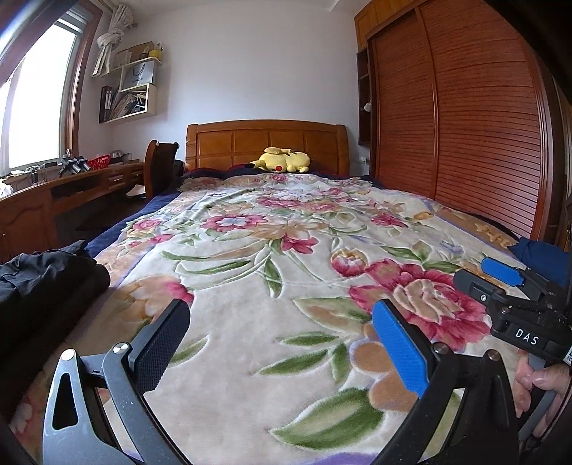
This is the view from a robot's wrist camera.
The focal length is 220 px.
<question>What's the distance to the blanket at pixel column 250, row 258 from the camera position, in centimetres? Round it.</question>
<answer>approximately 44cm</answer>
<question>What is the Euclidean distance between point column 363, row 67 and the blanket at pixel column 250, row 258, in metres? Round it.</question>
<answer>approximately 2.15m</answer>
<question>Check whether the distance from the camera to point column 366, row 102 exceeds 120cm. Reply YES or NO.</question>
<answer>YES</answer>
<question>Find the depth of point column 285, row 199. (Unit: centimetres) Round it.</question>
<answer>approximately 102cm</answer>
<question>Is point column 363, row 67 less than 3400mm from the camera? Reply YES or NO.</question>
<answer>YES</answer>
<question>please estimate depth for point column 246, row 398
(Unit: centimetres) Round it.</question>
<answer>approximately 16cm</answer>
